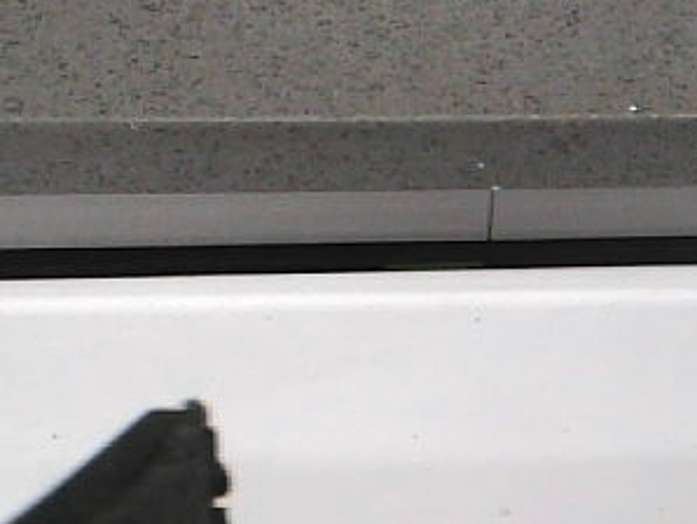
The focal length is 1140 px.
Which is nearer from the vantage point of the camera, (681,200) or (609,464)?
(609,464)

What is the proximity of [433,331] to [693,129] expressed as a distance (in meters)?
0.137

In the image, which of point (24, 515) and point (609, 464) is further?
point (609, 464)

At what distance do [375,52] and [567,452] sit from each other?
0.174m

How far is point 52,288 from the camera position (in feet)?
1.675

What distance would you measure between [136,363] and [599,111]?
212 mm

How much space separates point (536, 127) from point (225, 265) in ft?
0.539

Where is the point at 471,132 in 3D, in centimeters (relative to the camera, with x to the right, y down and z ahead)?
(4.6, -4.9, 43.1)

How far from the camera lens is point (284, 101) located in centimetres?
43.6

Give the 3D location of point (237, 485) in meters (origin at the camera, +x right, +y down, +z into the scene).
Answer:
(-0.041, 0.083, 0.443)

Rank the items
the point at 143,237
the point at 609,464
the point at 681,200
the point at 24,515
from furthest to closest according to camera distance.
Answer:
the point at 143,237 > the point at 681,200 > the point at 609,464 > the point at 24,515

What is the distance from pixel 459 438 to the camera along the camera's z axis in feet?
1.470

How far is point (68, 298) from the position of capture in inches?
19.92

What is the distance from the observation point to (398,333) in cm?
48.3

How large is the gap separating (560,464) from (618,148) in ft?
0.406

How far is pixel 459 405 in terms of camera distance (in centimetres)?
45.8

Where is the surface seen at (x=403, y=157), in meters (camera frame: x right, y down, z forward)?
(0.021, -0.040, 0.442)

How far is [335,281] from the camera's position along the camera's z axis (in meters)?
0.503

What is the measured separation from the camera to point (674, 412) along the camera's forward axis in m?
0.449

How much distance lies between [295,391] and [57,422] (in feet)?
0.300

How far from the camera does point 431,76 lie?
442 millimetres

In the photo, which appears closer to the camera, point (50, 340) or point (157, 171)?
point (157, 171)

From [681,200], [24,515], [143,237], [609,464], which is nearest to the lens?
[24,515]
